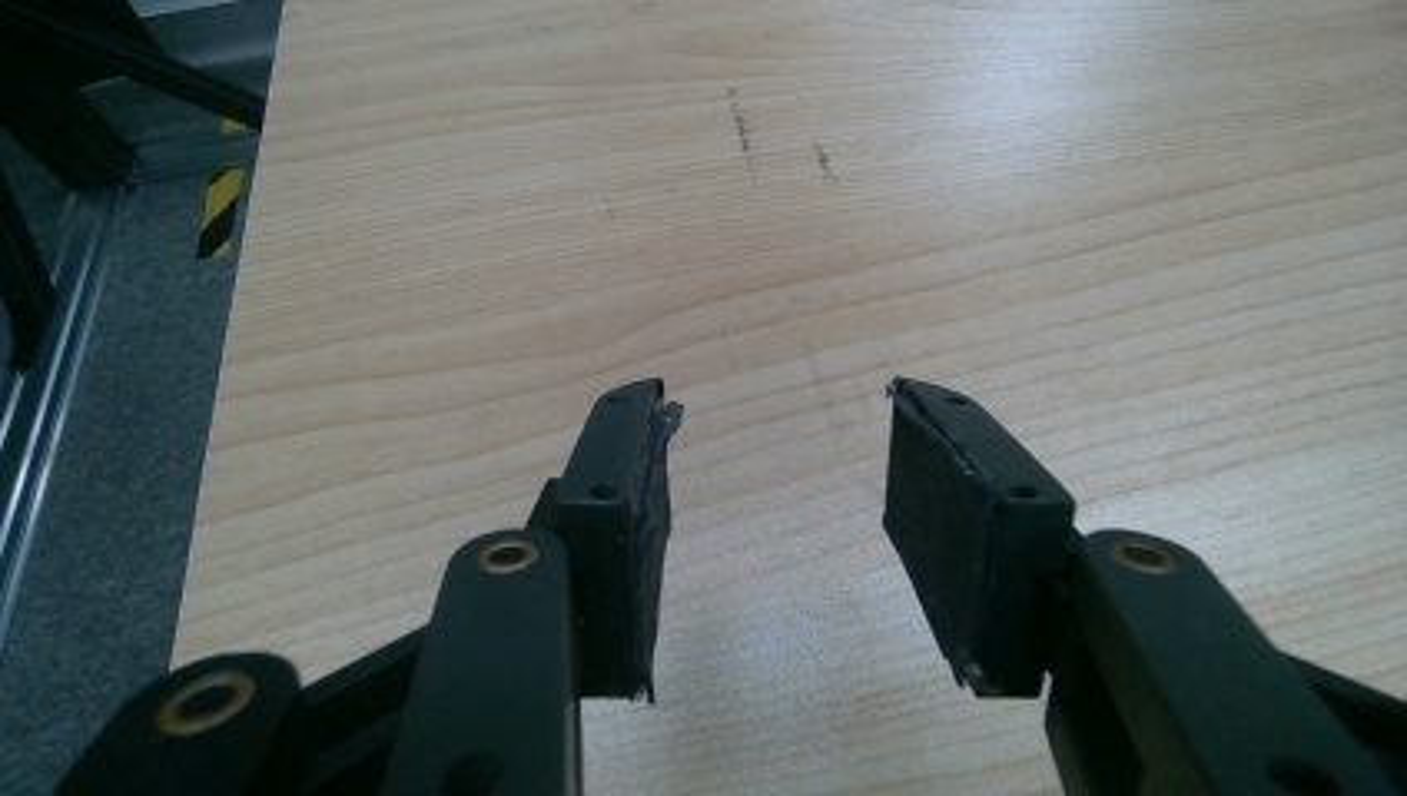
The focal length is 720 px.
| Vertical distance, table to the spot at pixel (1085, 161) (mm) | 0 |
